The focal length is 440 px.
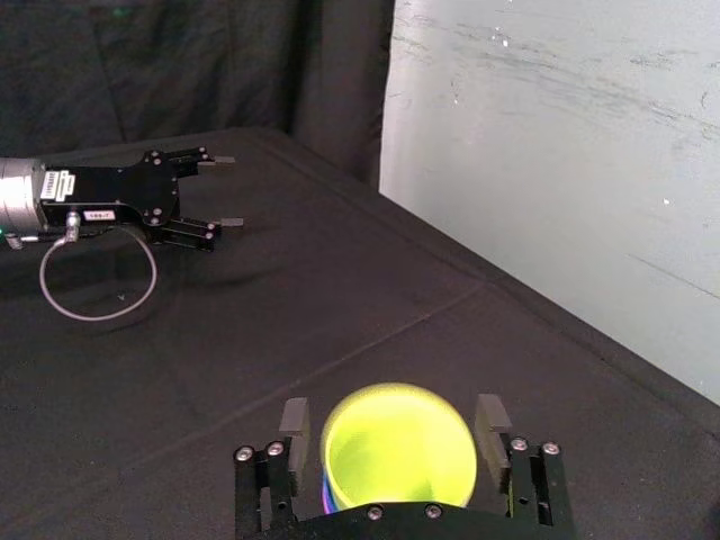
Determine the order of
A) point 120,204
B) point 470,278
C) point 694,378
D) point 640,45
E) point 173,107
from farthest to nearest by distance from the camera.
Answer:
point 173,107, point 694,378, point 640,45, point 470,278, point 120,204

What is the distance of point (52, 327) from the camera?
37.9cm

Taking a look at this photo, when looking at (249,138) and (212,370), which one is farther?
(249,138)

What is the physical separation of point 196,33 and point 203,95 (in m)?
0.095

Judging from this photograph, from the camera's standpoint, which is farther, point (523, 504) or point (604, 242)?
point (604, 242)

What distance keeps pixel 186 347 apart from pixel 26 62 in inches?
20.84

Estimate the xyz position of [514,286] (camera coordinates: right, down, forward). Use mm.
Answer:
(159, 10, 470)

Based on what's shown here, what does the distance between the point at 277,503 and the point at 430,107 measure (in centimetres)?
84.8

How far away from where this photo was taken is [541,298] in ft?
1.496

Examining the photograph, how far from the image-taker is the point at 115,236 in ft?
1.629

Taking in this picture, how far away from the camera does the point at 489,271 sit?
491mm

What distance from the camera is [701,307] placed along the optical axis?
1.882 ft

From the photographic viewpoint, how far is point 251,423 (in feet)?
1.040

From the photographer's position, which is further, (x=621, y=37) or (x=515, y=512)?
(x=621, y=37)

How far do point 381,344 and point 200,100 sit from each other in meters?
0.588

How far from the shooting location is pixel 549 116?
0.671 meters

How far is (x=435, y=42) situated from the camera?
809 mm

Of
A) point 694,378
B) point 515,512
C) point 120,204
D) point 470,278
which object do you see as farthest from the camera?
point 694,378

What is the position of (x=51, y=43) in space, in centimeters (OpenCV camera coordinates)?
(-43.3, -32.3, 60.7)

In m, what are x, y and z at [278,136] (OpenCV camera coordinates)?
(-0.155, -0.253, 0.795)

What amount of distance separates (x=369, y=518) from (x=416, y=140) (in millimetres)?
890

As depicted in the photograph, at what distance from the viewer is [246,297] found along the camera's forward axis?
0.430m

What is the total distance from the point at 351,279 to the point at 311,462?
0.687 feet
